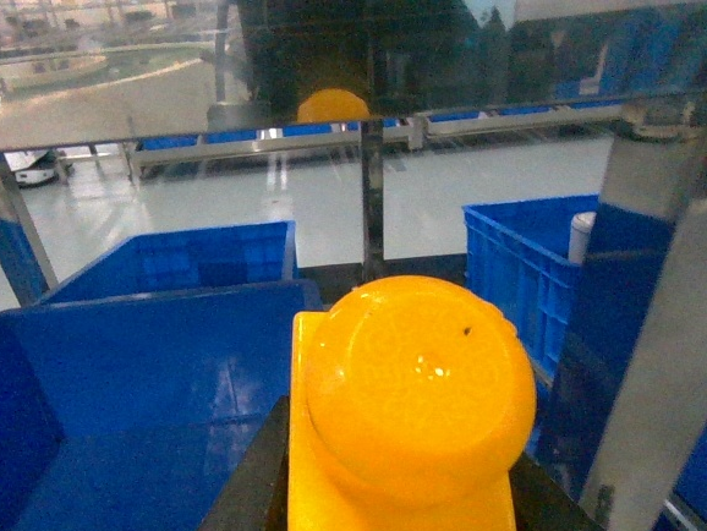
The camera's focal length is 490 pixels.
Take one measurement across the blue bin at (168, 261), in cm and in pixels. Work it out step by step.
True size ≈ 33.3 cm
Edges: (80, 271), (293, 249)
Apparent size = √((293 − 80)² + (271 − 249)²) = 214 px
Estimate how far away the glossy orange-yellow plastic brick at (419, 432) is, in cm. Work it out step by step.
True size ≈ 3.2 cm
Edges: (291, 430), (527, 435)
Apparent size = √((527 − 291)² + (435 − 430)²) = 236 px
Depth = focal length × true size ÷ apparent size = 490 × 3.2 ÷ 236 = 6.6 cm
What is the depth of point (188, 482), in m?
0.511
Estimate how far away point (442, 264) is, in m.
1.022
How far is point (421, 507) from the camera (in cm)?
6.5
